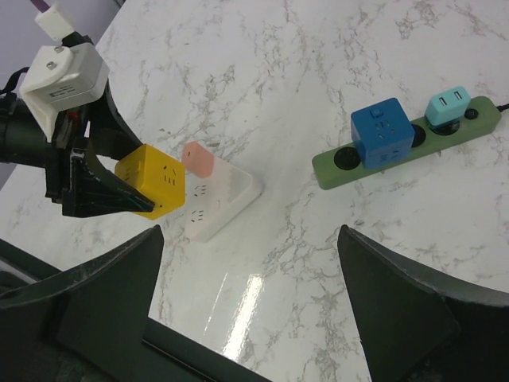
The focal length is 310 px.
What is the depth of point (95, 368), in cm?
8.7
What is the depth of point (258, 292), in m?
0.429
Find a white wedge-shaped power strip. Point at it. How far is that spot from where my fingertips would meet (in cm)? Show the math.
Where the fingertips would meet: pixel (249, 235), depth: about 14.9 cm
White wedge-shaped power strip: pixel (219, 200), depth: about 45.9 cm
Forward = object depth - fingertip depth = 45.9 - 14.9 = 31.0 cm
Right of the fingertips: about -4.8 cm
Down from the fingertips: about -0.8 cm
Total distance = sqrt(forward^2 + right^2 + down^2) = sqrt(31.0^2 + (-4.8)^2 + (-0.8)^2) = 31.4 cm
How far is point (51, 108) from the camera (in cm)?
22.8
